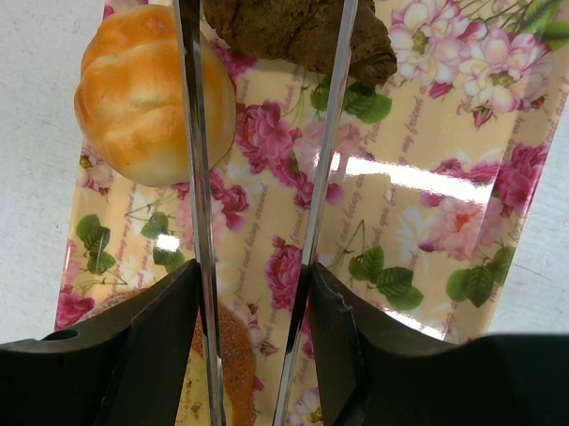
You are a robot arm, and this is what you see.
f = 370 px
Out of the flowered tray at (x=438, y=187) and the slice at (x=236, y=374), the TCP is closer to the slice.
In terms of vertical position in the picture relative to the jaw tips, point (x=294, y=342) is further down.
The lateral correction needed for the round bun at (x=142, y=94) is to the left.
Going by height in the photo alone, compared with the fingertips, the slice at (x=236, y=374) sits lower.
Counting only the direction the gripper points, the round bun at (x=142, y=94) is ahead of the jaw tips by 2.0 inches.
